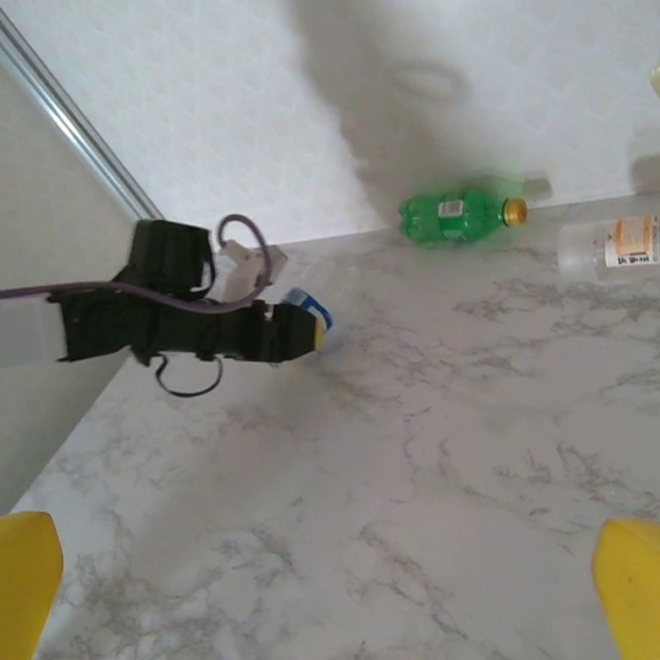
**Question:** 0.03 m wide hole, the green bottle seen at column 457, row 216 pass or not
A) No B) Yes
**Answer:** A

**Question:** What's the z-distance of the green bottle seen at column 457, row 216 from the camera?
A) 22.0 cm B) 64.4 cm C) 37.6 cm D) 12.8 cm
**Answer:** B

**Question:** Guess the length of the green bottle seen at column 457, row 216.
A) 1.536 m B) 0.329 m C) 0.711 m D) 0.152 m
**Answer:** D

